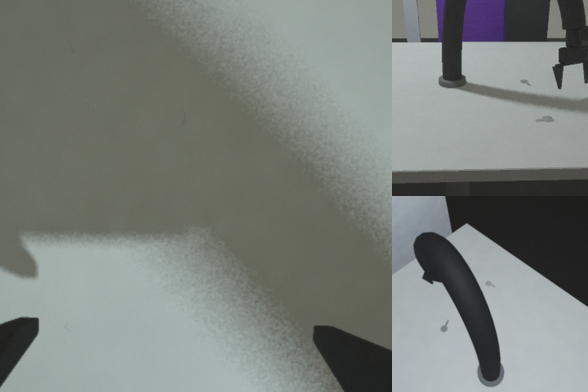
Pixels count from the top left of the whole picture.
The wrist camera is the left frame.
Camera-to-surface at (330, 200) range (cm)?
17.7cm
Tell me how far it is between the surface at (282, 38) and the surface at (7, 206). In cm, please.
15.6cm
How far is the surface at (206, 48) from where the picture was taken (cm)?
18.3cm
How far from the camera would you say the surface at (54, 106) is (cm)?
17.3cm
Report the depth value at the surface at (282, 38). In cm, please.
18.6cm
